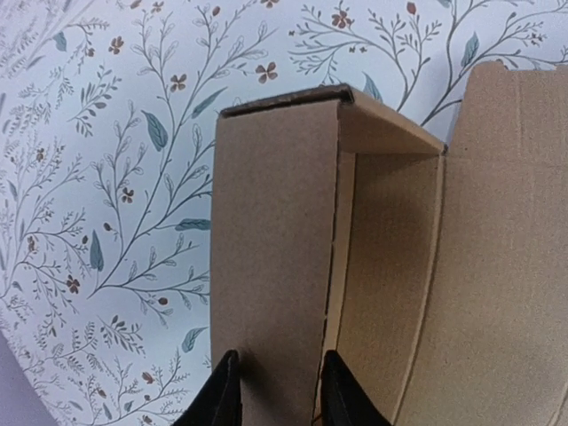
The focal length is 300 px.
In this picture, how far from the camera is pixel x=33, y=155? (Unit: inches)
It's 8.9 in away.
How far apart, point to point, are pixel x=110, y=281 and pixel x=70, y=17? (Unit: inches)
About 10.2 in.
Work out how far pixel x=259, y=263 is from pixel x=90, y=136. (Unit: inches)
Somewhere around 8.0 in.
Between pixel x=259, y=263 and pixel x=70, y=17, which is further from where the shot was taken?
Pixel x=70, y=17 is farther.
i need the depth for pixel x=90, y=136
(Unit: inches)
I'd estimate 8.1 in.
